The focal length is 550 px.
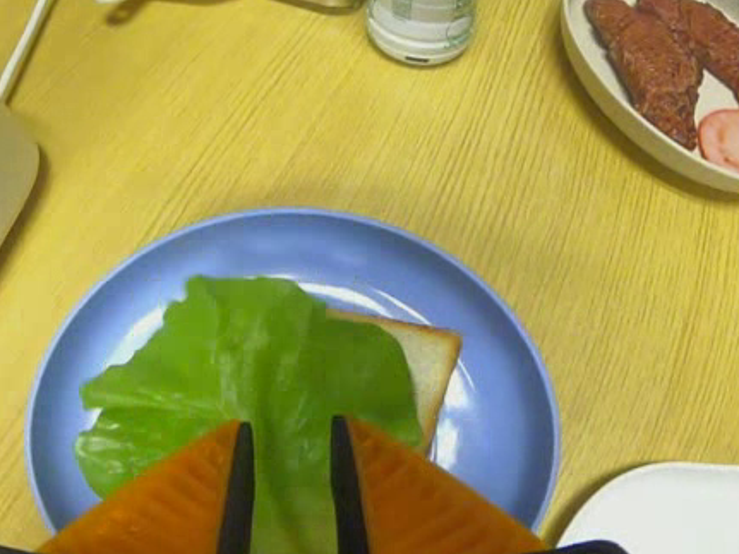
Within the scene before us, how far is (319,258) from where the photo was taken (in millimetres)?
232

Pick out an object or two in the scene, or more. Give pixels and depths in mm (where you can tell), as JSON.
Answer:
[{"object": "table", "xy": [239, 117], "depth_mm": 281}, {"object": "lettuce leaf", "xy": [246, 374]}, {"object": "blue plate", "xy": [496, 409], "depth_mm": 217}]

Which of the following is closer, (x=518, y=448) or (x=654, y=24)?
(x=518, y=448)

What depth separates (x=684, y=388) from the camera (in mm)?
232

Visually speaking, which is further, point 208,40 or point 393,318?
point 208,40

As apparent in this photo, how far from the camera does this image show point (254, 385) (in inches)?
6.80

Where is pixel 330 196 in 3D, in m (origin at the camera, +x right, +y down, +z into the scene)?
(-0.019, -0.045, 0.267)

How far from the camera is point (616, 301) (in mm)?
249

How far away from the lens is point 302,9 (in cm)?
31.0

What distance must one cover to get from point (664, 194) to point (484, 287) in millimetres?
142

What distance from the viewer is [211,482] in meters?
0.115

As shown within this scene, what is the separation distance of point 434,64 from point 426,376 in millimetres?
201

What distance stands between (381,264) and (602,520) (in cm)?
16.5

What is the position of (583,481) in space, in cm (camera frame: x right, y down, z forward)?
(9.8, 10.7, 21.7)

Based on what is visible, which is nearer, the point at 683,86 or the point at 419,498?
the point at 419,498

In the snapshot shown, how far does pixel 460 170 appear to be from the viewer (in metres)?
0.275

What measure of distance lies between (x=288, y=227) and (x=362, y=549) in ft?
0.524

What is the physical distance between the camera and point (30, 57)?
288 millimetres
